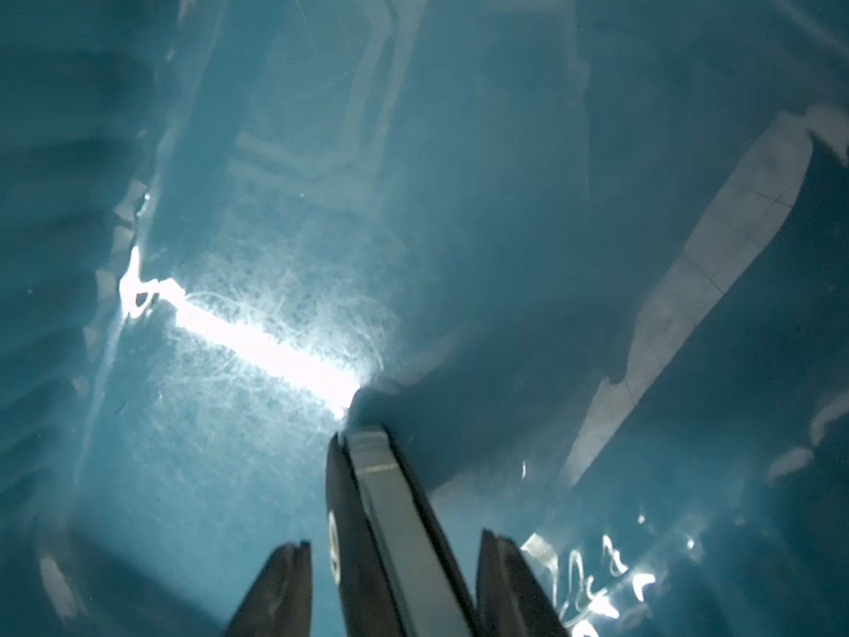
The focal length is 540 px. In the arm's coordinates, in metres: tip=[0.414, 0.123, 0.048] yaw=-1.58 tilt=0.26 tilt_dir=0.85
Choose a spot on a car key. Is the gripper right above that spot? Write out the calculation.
Car key: pixel (399, 552)
Going straight down, the gripper lands at: (392, 573)
Gap right in the picture ≈ 0.002 m
Gap up in the picture ≈ 0.009 m
Picture right, in the arm's axes = (cos(yaw), sin(yaw)) = (cos(-1.58), sin(-1.58)) = (-0.009, -1.000)
Picture up, in the arm's axes = (-sin(yaw), cos(yaw)) = (1.000, -0.009)
Move = gap right * picture right + gap up * picture up = 0.002 * (-0.009, -1.000) + 0.009 * (1.000, -0.009) = (0.009, -0.002) m
New position = tip + move = (0.414, 0.123) + (0.009, -0.002) = (0.423, 0.121) m
Distance to move = sqrt(0.009^2 + (-0.002)^2) = 0.009 m
Lined up (within 0.02 m)? 0.009 < 0.02, so yes
